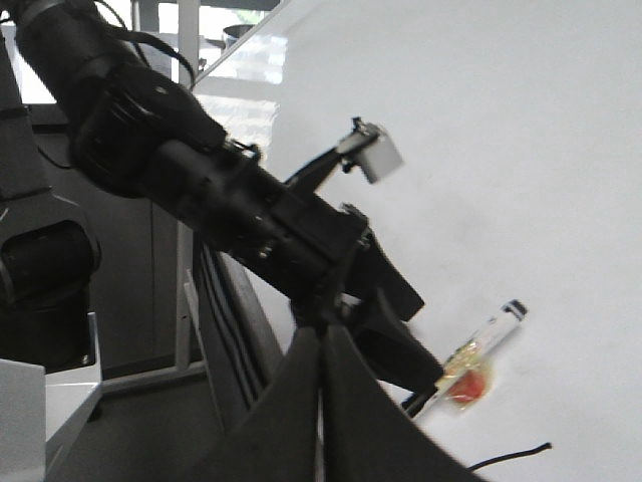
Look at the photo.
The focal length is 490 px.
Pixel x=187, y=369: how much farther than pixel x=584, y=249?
Around 1.04 m, I think.

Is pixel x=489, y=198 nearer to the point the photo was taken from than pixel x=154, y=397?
yes

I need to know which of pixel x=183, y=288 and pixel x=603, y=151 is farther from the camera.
Pixel x=183, y=288 is further.

